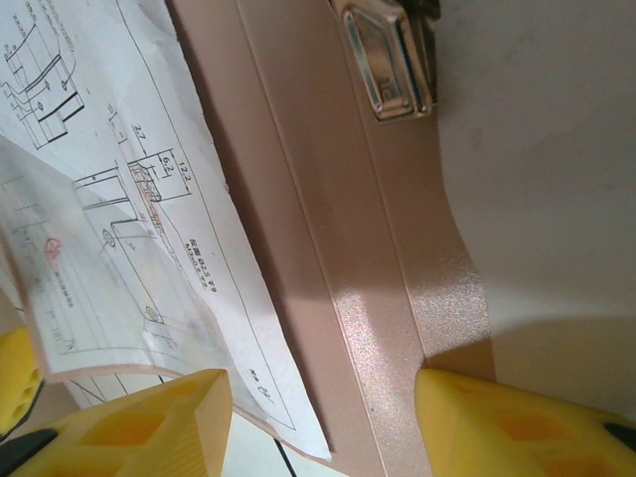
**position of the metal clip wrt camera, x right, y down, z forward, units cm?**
(1.1, -2.7, 5.7)

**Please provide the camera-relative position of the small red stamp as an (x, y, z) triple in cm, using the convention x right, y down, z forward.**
(-15.9, 0.9, 23.2)

